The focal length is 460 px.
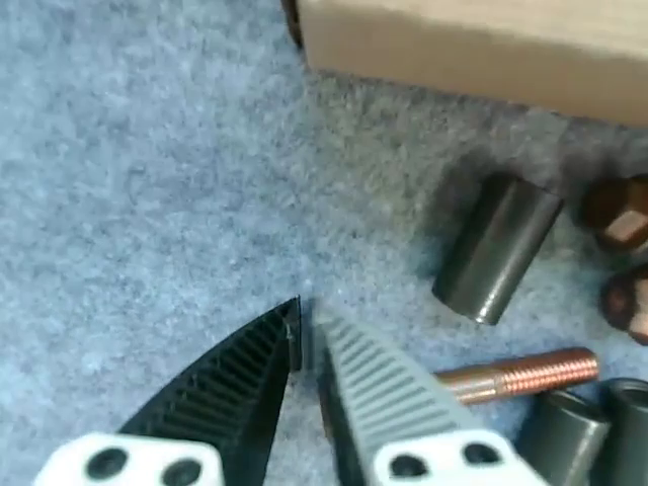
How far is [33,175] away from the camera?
109 mm

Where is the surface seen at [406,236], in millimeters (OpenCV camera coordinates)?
(22, 0, 113)

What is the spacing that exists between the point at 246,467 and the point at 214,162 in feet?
0.214

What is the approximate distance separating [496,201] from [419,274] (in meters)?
0.025

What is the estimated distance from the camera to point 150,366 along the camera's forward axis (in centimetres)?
11.8

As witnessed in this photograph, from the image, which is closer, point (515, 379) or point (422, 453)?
point (422, 453)

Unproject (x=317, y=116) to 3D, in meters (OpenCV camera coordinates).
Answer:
(0.000, -0.028, 0.107)

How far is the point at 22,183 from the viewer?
109mm

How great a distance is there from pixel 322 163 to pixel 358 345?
43 mm

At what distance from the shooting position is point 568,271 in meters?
0.114

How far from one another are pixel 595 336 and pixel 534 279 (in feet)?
0.076

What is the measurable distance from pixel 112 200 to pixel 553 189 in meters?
0.105

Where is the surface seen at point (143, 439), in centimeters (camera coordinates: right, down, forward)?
(-2.8, 3.2, 7.3)

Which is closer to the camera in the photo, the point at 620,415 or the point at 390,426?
the point at 390,426

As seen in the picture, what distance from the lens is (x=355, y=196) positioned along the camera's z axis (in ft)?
0.363

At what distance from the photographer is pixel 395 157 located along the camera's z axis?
109 mm

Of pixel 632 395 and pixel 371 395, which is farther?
pixel 632 395

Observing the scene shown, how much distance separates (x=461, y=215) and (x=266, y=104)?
5.3cm

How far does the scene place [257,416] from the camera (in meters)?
0.091

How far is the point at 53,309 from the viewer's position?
116 mm

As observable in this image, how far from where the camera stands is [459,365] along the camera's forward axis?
12.0 centimetres
